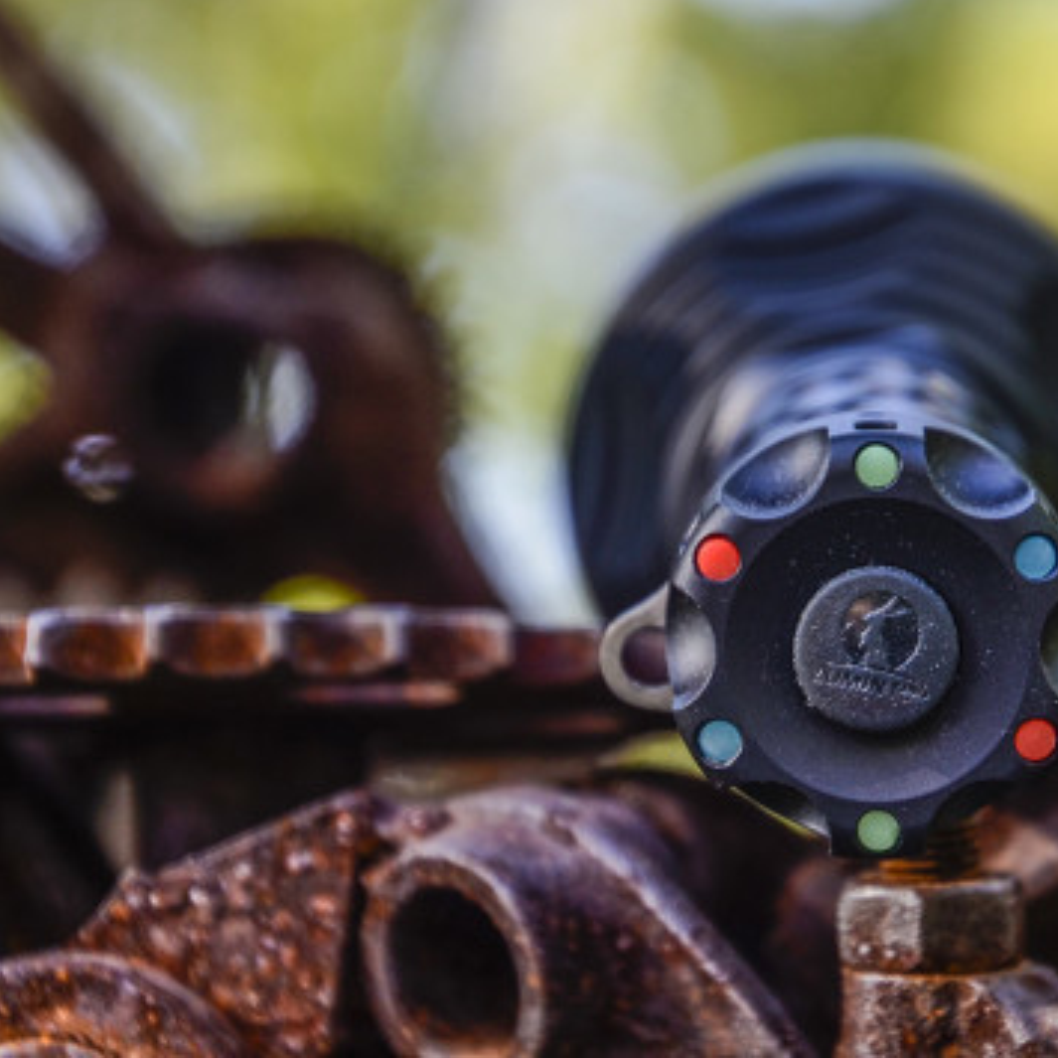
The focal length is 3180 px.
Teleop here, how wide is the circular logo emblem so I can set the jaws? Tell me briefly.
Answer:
Around 0.5 inches, I'd say.
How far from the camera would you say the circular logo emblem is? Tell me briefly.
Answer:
About 9.4 inches.
